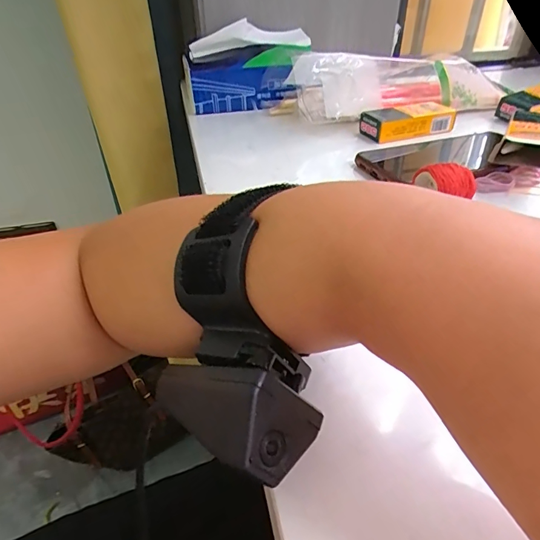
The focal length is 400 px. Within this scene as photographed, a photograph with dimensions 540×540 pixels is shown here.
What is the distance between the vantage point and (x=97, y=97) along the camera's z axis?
699 millimetres

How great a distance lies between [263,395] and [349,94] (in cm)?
39.2

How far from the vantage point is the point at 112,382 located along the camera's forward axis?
110.9cm

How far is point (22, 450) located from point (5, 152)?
2.918 feet

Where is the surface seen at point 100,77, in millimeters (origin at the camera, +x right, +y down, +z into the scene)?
(-257, -292, 612)

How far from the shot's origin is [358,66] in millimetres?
432

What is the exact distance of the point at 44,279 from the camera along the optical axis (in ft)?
0.692

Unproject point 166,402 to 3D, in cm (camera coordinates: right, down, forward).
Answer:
(-24.8, 31.8, 97.1)

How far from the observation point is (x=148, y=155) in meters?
1.013

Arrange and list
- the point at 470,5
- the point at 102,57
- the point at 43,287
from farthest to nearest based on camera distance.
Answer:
1. the point at 470,5
2. the point at 102,57
3. the point at 43,287

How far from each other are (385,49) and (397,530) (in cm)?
63.1

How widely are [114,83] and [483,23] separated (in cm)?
67.8

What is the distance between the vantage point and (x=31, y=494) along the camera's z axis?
96.6 cm

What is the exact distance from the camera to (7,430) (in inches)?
42.20

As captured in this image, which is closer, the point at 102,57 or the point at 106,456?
the point at 102,57

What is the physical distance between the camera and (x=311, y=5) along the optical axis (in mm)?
548

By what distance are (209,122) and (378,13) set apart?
28.7cm

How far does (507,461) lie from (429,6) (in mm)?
856

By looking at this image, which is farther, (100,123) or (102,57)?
(100,123)

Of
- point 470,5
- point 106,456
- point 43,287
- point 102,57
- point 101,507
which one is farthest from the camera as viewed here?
point 106,456

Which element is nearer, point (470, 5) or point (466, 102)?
point (466, 102)

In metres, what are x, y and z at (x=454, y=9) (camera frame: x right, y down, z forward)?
(0.338, -0.476, 0.738)

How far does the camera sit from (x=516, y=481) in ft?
0.288
